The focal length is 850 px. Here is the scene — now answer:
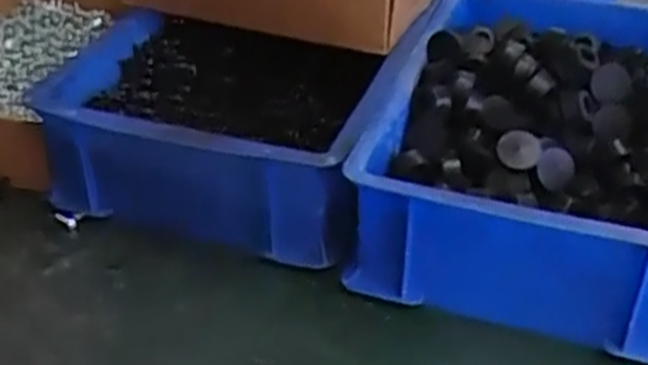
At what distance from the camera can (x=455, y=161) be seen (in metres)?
0.521

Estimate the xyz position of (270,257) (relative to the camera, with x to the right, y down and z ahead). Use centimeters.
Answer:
(-3.2, 4.4, 50.4)

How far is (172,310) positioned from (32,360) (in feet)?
0.254

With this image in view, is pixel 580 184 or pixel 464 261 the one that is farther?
pixel 580 184

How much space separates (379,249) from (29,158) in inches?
9.81

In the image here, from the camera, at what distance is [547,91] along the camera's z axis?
537mm

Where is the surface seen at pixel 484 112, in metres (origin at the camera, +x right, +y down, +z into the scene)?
(0.101, -0.044, 0.543)

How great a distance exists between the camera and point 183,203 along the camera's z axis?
0.510m

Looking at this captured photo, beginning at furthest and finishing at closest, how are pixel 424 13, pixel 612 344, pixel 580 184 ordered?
pixel 424 13 > pixel 580 184 > pixel 612 344

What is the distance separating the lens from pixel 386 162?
49.3 centimetres

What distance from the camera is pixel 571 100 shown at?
53.4cm

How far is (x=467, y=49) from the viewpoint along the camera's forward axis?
0.563 meters

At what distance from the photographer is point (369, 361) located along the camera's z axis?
17.98 inches

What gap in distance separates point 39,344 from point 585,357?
0.293 meters

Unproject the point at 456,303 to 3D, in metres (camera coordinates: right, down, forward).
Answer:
(0.074, 0.068, 0.479)

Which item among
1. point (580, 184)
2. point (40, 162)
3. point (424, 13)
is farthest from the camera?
point (424, 13)

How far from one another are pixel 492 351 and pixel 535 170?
0.352 ft

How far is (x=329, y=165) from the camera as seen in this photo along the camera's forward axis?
0.463 meters

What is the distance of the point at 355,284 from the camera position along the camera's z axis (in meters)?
0.488

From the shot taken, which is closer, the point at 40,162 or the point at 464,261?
the point at 464,261

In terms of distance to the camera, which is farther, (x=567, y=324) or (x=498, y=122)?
(x=498, y=122)

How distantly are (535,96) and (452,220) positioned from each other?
0.135m

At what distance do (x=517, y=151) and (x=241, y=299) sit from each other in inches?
7.09
